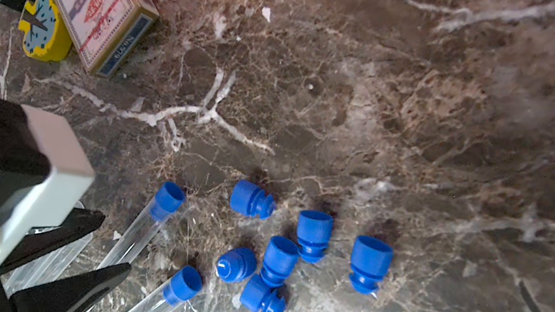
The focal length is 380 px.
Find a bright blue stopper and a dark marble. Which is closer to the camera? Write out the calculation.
Bright blue stopper: pixel (184, 286), depth ≈ 20.9 cm
Dark marble: pixel (460, 38), depth ≈ 15.8 cm
Compare the depths: 15.8 < 20.9
Closer to the camera: dark marble
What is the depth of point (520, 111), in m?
0.146
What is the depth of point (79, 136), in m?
0.288
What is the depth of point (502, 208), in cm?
14.7
